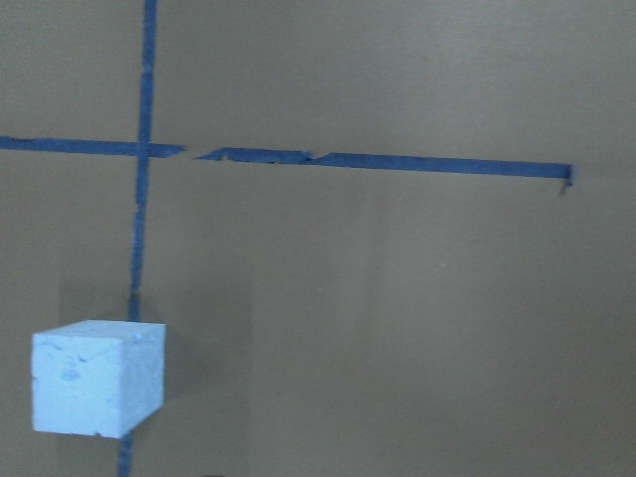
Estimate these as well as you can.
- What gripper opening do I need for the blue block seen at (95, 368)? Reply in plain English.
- Looks like 8.1 centimeters.
